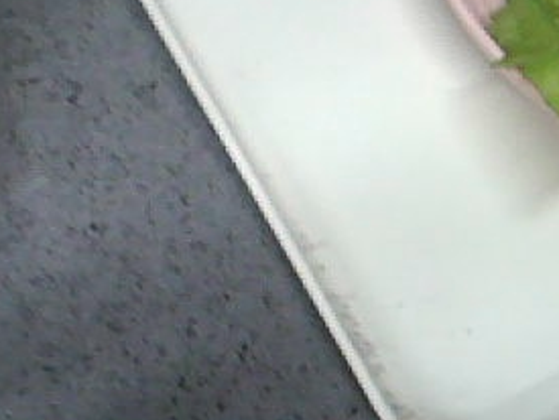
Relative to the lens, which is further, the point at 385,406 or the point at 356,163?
the point at 356,163

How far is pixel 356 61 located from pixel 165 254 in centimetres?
8.0

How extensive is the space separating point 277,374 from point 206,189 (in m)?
0.06

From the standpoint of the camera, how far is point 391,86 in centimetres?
29.4

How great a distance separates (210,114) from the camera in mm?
280

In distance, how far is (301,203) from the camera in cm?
28.2

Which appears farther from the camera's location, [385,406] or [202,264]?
[202,264]

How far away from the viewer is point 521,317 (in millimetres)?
275

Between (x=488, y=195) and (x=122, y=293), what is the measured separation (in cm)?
10.6

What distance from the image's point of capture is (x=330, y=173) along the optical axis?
285 mm

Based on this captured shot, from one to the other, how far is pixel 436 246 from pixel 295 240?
4.0cm

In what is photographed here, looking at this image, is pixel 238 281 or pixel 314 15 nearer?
pixel 238 281

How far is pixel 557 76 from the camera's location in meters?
0.25

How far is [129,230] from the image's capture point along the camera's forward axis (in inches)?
10.98

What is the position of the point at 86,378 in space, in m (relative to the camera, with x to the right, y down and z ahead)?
(-0.050, 0.044, 0.266)

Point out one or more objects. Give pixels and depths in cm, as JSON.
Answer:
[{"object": "tray", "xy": [423, 295], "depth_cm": 27.5}]

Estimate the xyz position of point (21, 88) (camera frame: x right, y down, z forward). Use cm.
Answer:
(-7.1, -3.4, 29.1)

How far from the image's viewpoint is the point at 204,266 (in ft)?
0.91
